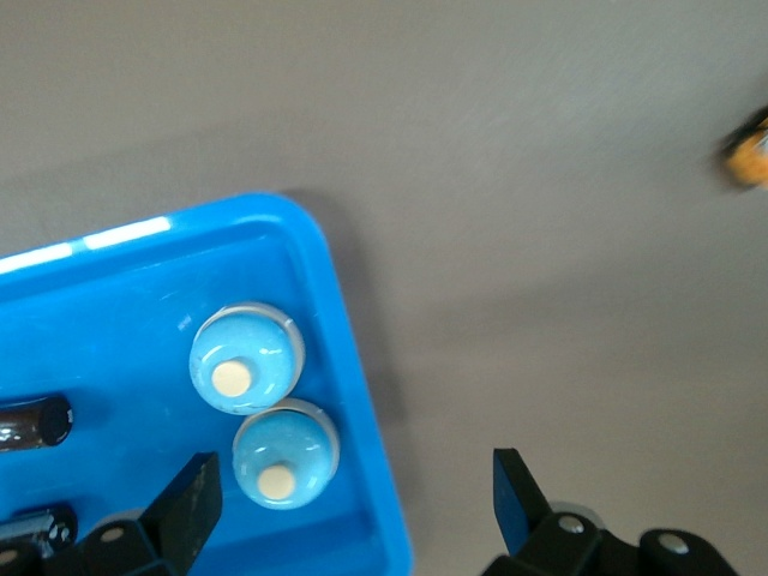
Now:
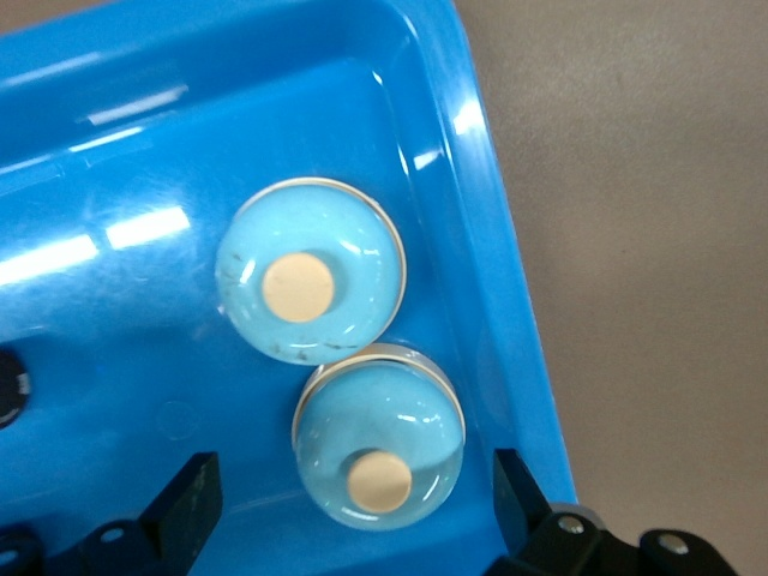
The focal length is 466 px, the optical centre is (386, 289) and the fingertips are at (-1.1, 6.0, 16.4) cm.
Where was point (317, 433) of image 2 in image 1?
[246, 452]
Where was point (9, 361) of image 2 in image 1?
[62, 402]
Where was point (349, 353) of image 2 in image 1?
[263, 408]
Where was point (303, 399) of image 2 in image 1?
[239, 431]
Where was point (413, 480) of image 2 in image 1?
[298, 481]
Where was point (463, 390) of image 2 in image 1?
[340, 425]
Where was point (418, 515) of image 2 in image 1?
[303, 501]
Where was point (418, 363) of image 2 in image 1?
[307, 411]
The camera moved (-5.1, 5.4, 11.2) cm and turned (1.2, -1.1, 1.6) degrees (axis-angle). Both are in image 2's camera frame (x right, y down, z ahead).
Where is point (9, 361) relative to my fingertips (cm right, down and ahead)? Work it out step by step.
Same point in image 1: (62, 402)
Lens distortion: small
Without the rotation = (62, 402) rotated by (-1.2, 1.1, -1.6) degrees = (77, 420)
Parallax in x = 77 - 9 = 68 px
Pixels from centre = 77 - 386 = -309 px
Depth = (focal length * move right - pixels from centre * move ahead) / parallax = (466 * (-5.1) - (-309) * 11.2) / 68 = (-2376.6 - (-3460.8)) / 68 = 1084.2 / 68 = 15.9 cm
Right of the camera: about -13.1 cm
Down from the camera: about 2.5 cm
From the fingertips = (right, down, depth) - fingertips = (-13.1, 2.5, 15.9) - (-1.1, 6.0, 16.4) = (-12.0, -3.5, -0.5) cm
Between the fingers? no
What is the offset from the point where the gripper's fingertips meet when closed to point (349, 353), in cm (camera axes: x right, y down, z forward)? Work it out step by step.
Same point in image 1: (263, 408)
Lens distortion: small
Without the rotation = (263, 408) rotated by (-1.2, 1.1, -1.6) degrees = (275, 421)
Parallax in x = 275 - 349 = -74 px
Pixels from centre = 275 - 386 = -111 px
Depth = (focal length * move right - pixels from centre * move ahead) / parallax = (466 * (-5.1) - (-111) * 11.2) / (-74) = (-2376.6 - (-1243.2)) / (-74) = -1133.4 / (-74) = 15.3 cm
Right of the camera = (x - centre x) * depth / focal length = (349 - 386) * 15.3 / 466 = -1.2 cm
Down from the camera = (y - centre y) * depth / focal length = (353 - 289) * 15.3 / 466 = 2.1 cm
From the fingertips = (right, down, depth) - fingertips = (-1.2, 2.1, 15.3) - (-1.1, 6.0, 16.4) = (-0.1, -3.9, -1.1) cm
Between the fingers? no
